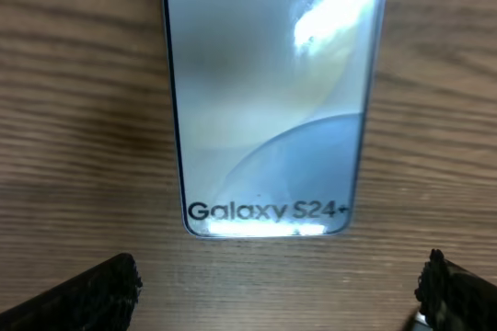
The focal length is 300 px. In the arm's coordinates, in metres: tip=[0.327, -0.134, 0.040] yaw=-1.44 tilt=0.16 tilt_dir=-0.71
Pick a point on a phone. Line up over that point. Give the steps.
Phone: at (271, 58)
Spot straight below the gripper: (272, 212)
Offset right in the picture ≈ -0.001 m
Offset up in the picture ≈ 0.064 m
Picture right, in the arm's axes = (cos(yaw), sin(yaw)) = (cos(-1.44), sin(-1.44)) = (0.130, -0.991)
Picture up, in the arm's axes = (-sin(yaw), cos(yaw)) = (0.991, 0.130)
Move = offset right × picture right + offset up × picture up = -0.001 × (0.130, -0.991) + 0.064 × (0.991, 0.130) = (0.063, 0.009) m
Goal = tip + move = (0.327, -0.134) + (0.063, 0.009) = (0.390, -0.125) m
Distance to move = √(0.063² + 0.009²) = 0.064 m
Lined up already (within 0.02 m)? 0.064 ≥ 0.02, so no
